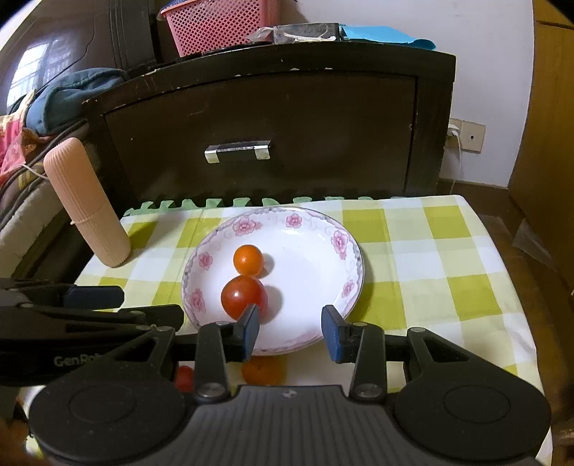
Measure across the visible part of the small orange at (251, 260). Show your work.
Real span ≈ 3.4 cm
Edge pixels: (232, 257), (263, 263)
Span in pixels = √((263 - 232)² + (263 - 257)²) = 32 px
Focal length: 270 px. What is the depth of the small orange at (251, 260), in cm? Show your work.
Distance = focal length · real span / span in pixels = 270 · 3.4 / 32 = 28.7 cm
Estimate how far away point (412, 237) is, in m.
0.30
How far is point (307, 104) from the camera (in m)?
0.29
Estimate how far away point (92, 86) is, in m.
0.34
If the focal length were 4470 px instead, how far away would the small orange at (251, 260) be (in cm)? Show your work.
Distance = focal length · real span / span in pixels = 4470 · 3.4 / 32 = 474.9 cm
